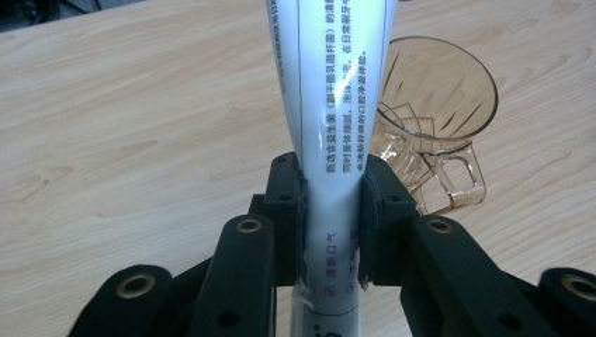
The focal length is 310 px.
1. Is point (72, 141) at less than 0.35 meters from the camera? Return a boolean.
True
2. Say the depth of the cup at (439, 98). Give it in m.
Approximately 0.225 meters
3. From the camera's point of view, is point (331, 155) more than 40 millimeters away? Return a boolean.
True
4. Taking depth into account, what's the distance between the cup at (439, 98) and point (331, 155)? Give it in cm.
Approximately 17.4 centimeters
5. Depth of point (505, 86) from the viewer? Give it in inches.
Approximately 12.1 inches
